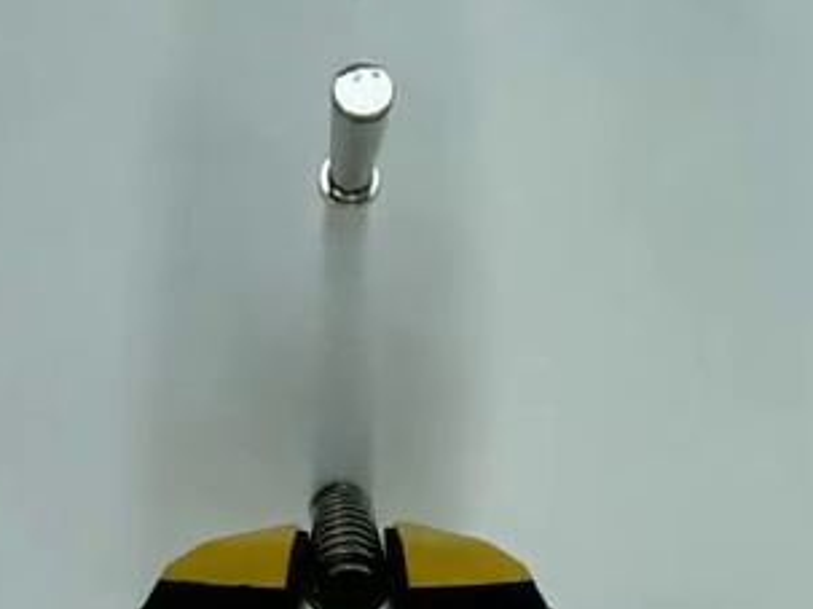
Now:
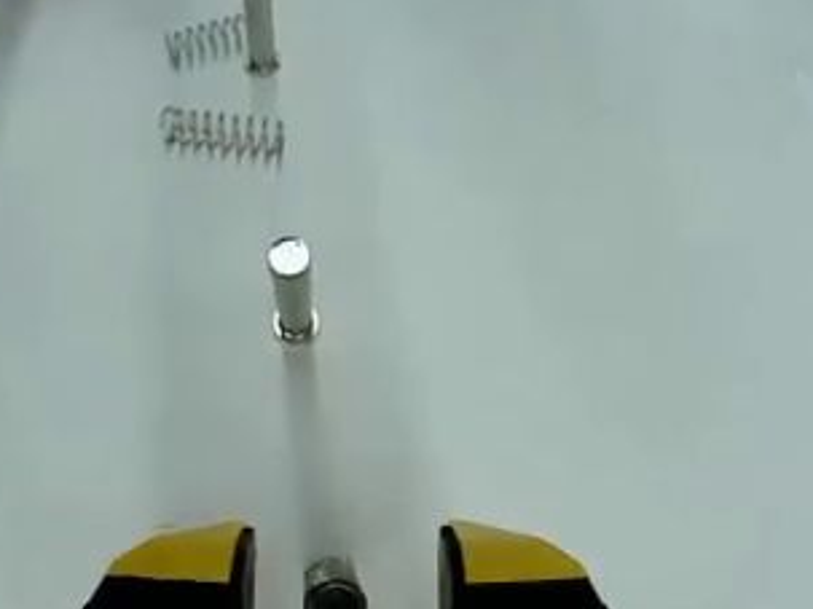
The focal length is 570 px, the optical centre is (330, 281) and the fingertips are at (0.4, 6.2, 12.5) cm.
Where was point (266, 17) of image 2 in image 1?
out of view
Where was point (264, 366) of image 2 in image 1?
[303, 225]
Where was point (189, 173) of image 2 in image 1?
out of view
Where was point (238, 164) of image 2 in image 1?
out of view
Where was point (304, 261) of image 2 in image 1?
[383, 100]
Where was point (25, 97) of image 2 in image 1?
out of view
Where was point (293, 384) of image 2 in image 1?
[336, 256]
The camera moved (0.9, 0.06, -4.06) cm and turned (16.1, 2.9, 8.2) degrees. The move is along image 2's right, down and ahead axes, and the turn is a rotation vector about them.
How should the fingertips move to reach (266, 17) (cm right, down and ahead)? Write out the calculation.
In image 1: out of view, so can't triangulate
Depth: about 22.2 cm
Right of the camera: about -2.7 cm
Down from the camera: about -11.2 cm
Offset = (right, down, depth) - fingertips = (-2.7, -11.2, 22.2) - (0.4, 6.2, 12.5) = (-3.1, -17.4, 9.7) cm
Between the fingers? no
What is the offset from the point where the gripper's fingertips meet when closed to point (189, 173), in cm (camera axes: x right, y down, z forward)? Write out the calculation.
In image 1: out of view, so can't triangulate
Depth: about 22.9 cm
Right of the camera: about -5.9 cm
Down from the camera: about -4.5 cm
Offset = (right, down, depth) - fingertips = (-5.9, -4.5, 22.9) - (0.4, 6.2, 12.5) = (-6.3, -10.7, 10.4) cm
Between the fingers? no
